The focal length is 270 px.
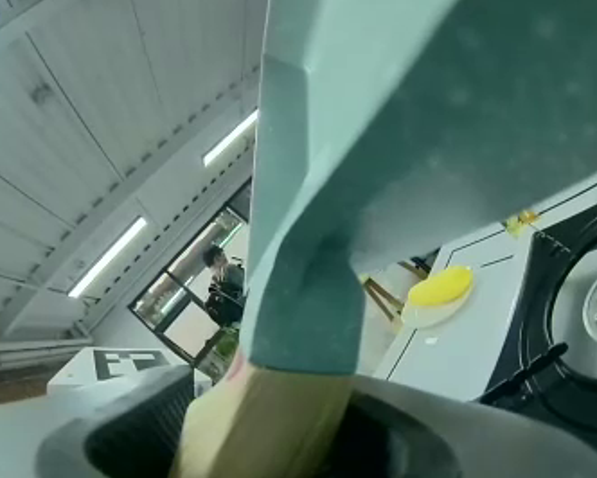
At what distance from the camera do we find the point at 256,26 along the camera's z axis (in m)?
2.48

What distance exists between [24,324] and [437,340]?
3689 mm

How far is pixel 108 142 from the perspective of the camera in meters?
1.87

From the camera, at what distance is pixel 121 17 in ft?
3.98

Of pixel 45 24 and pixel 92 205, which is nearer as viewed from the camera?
pixel 45 24

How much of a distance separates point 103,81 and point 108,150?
2.157ft

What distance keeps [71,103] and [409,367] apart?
7.320 feet

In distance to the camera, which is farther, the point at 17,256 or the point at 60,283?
the point at 60,283

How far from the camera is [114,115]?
1.74 metres

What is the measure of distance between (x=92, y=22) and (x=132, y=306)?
12.880 ft

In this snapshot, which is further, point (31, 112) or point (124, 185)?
point (124, 185)

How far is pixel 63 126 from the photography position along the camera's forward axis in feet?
4.55

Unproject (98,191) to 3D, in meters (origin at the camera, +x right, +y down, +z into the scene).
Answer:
(-1.891, -0.466, 2.134)

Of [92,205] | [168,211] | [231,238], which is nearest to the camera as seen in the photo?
[92,205]

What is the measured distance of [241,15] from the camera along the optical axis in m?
2.17

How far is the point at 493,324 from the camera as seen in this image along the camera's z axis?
1.095ft

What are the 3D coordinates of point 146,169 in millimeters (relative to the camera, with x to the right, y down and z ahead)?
(-1543, -727, 2466)

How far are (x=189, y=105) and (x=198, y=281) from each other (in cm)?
276.5

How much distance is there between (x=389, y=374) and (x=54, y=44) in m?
2.09

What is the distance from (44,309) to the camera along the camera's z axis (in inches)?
88.31

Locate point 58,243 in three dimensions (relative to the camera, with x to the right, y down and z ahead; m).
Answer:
(-2.313, 0.047, 2.019)

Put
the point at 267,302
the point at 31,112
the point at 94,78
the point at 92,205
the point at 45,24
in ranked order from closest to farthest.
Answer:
the point at 267,302
the point at 45,24
the point at 31,112
the point at 94,78
the point at 92,205

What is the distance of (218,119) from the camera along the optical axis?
2.93 metres
